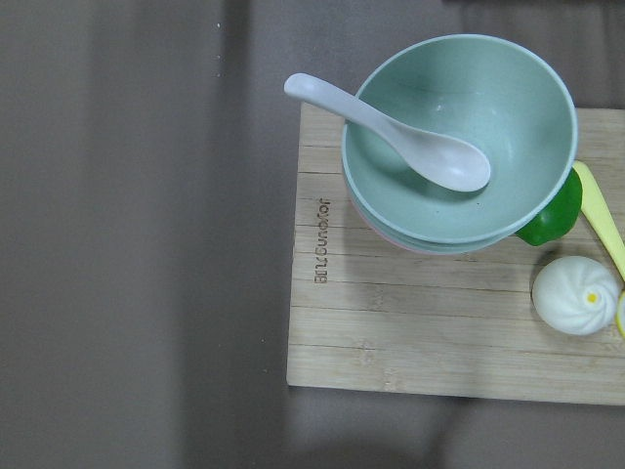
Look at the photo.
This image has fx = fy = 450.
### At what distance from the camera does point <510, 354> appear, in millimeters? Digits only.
365

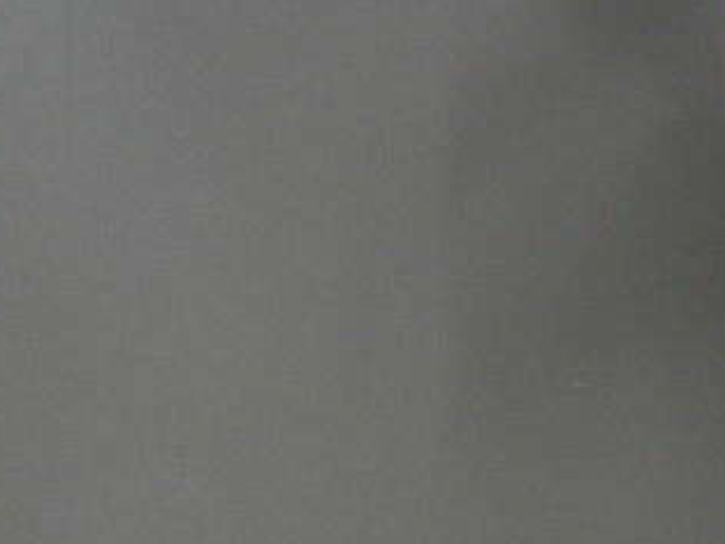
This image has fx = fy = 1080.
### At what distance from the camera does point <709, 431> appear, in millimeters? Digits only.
407

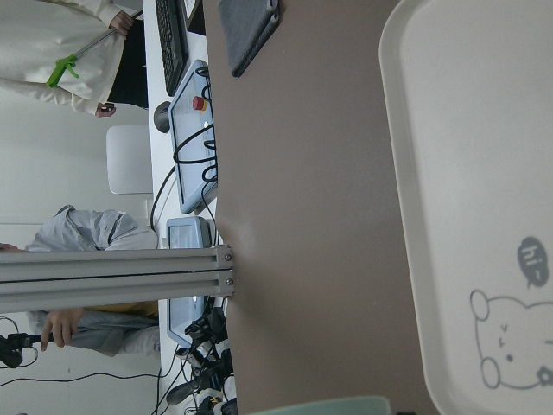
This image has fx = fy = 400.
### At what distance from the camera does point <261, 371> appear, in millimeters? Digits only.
487

